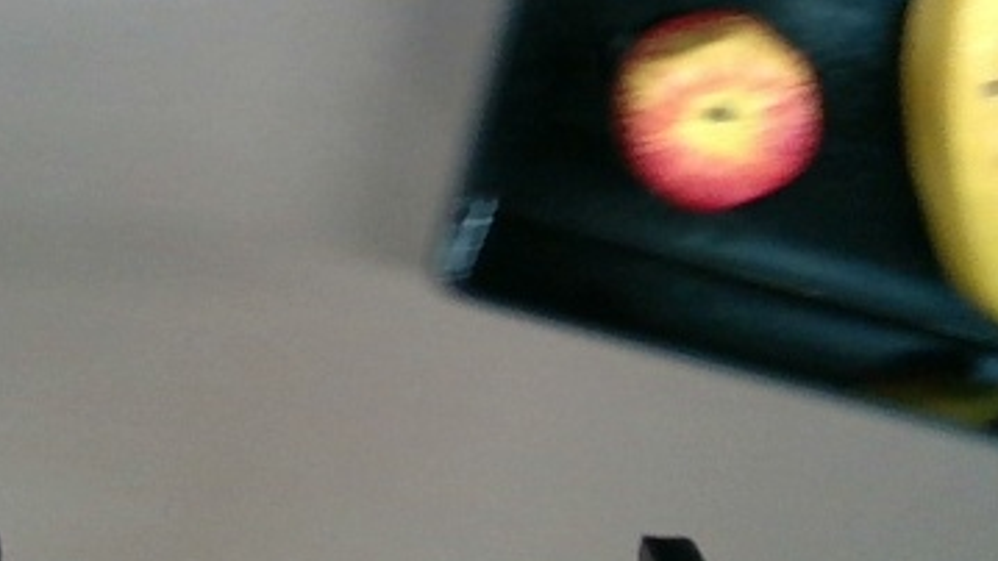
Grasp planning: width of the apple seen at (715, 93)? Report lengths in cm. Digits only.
7.1
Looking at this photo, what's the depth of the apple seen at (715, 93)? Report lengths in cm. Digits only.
37.8
